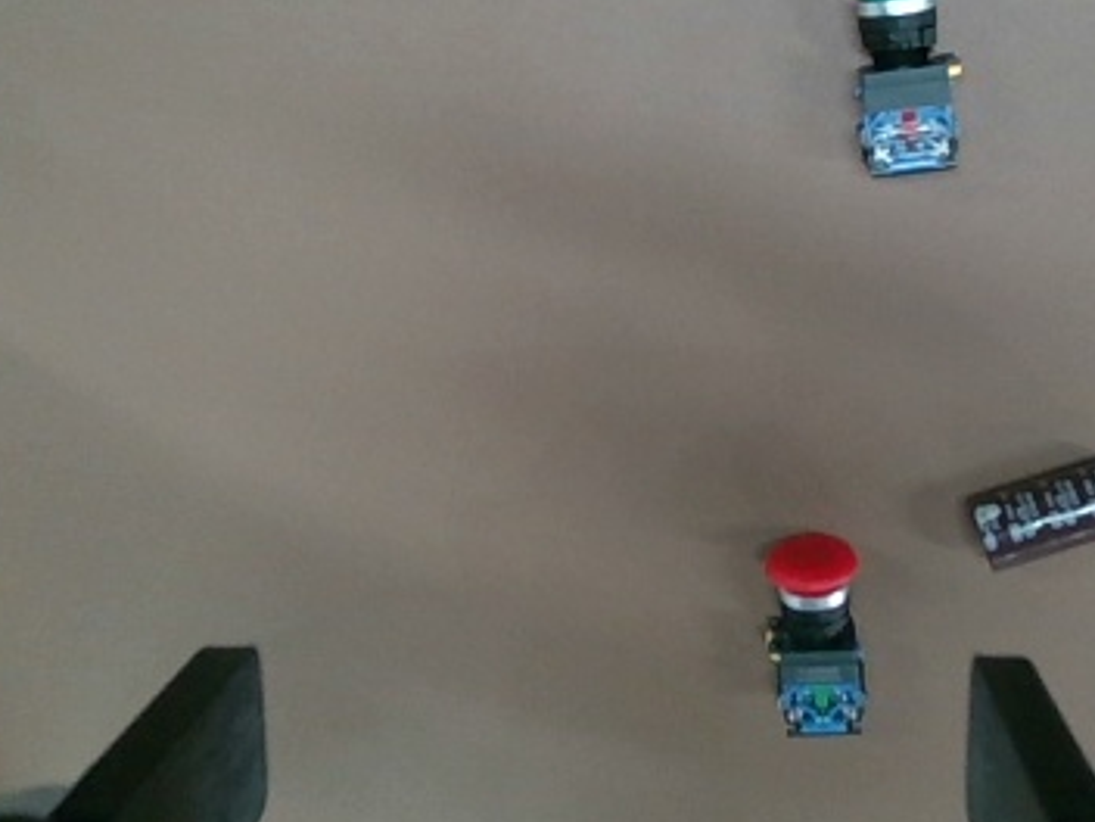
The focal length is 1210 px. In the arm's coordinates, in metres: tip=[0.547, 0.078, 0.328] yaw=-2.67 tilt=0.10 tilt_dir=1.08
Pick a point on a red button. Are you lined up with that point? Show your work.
Red button: at (816, 633)
Spot straight below the gripper: (741, 251)
Error right in the picture ≈ 0.031 m
Error up in the picture ≈ -0.154 m
Picture right, in the arm's axes = (cos(yaw), sin(yaw)) = (cos(-2.67), sin(-2.67)) = (-0.891, -0.454)
Picture up, in the arm's axes = (-sin(yaw), cos(yaw)) = (0.454, -0.891)
Move = error right × picture right + error up × picture up = 0.031 × (-0.891, -0.454) + (-0.154) × (0.454, -0.891) = (-0.098, 0.123) m
New position = tip + move = (0.547, 0.078) + (-0.098, 0.123) = (0.449, 0.201) m
Length of the move = √((-0.098)² + 0.123²) = 0.157 m
Lined up (within 0.02 m)? 0.157 ≥ 0.02, so no
